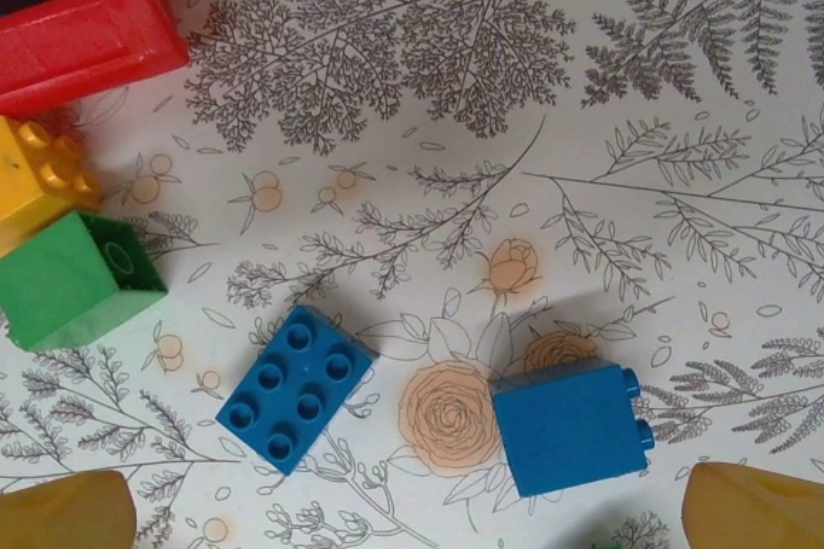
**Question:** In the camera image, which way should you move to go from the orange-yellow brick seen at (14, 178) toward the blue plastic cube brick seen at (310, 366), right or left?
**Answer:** right

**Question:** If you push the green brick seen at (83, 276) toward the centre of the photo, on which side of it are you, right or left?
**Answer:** left

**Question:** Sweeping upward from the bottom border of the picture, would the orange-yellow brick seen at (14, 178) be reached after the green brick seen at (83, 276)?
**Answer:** yes

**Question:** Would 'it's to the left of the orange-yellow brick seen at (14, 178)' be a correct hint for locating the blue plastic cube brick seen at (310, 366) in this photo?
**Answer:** no

